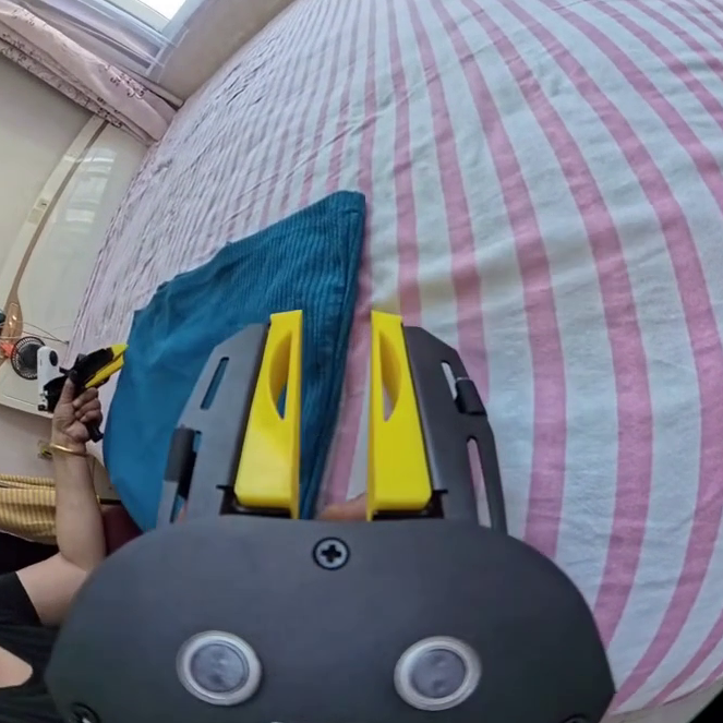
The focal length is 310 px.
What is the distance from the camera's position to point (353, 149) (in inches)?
10.36

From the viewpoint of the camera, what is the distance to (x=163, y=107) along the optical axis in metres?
1.439

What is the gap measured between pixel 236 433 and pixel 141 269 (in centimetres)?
94.1

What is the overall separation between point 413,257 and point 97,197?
8.067 ft

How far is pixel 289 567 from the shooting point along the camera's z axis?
0.152 ft

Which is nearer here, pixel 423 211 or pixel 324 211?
pixel 423 211

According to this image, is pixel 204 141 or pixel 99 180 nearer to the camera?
pixel 204 141

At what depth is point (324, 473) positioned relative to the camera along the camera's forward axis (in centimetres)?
20.0

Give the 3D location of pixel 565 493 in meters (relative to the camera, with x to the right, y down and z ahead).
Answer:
(0.094, 0.063, 0.118)

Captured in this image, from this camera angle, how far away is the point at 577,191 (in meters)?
0.132

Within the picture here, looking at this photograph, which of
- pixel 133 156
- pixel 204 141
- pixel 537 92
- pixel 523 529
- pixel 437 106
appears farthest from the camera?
pixel 133 156

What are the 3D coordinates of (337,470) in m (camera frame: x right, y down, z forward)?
(-0.015, 0.072, 0.196)

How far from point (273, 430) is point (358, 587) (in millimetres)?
43

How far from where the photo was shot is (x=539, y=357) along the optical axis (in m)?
0.144

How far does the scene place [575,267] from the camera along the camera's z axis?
0.435 ft

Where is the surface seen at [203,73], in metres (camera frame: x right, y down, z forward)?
(-1.064, -1.947, 1.312)

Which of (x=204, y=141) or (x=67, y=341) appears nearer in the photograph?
(x=204, y=141)

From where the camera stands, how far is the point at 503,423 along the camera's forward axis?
0.148m

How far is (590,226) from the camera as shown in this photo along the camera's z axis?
12.7 centimetres

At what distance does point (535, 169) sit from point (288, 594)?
0.223m

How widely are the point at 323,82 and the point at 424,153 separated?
32.8cm

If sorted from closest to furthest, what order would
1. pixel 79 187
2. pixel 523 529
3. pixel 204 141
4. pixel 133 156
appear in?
pixel 523 529
pixel 204 141
pixel 79 187
pixel 133 156

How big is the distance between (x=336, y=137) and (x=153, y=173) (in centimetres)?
159.5
